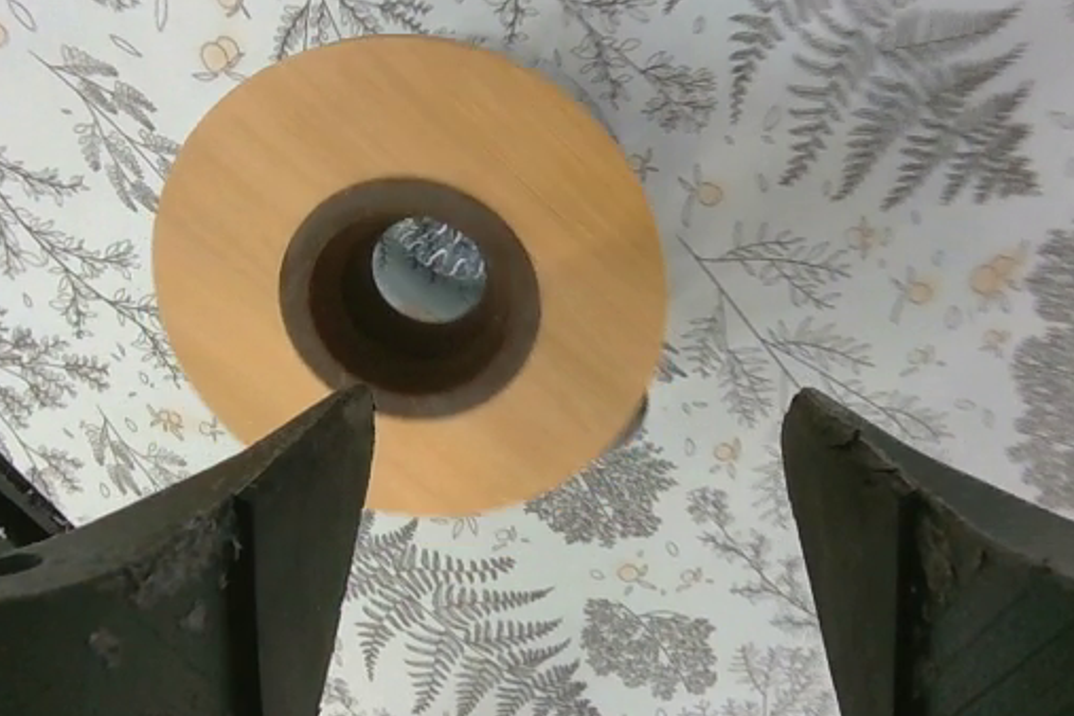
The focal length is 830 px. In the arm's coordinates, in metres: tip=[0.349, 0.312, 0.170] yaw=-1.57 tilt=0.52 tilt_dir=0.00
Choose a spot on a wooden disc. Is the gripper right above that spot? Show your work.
Wooden disc: at (386, 130)
Where the gripper would land: (576, 311)
Offset right in the picture ≈ -0.040 m
Offset up in the picture ≈ 0.042 m
Picture right, in the arm's axes = (cos(yaw), sin(yaw)) = (cos(-1.57), sin(-1.57)) = (0.001, -1.000)
Picture up, in the arm's axes = (-sin(yaw), cos(yaw)) = (1.000, 0.001)
Move = offset right × picture right + offset up × picture up = -0.040 × (0.001, -1.000) + 0.042 × (1.000, 0.001) = (0.042, 0.040) m
New position = tip + move = (0.349, 0.312) + (0.042, 0.040) = (0.391, 0.352) m
Length of the move = √(0.042² + 0.040²) = 0.058 m
Lined up (within 0.02 m)? 0.058 ≥ 0.02, so no
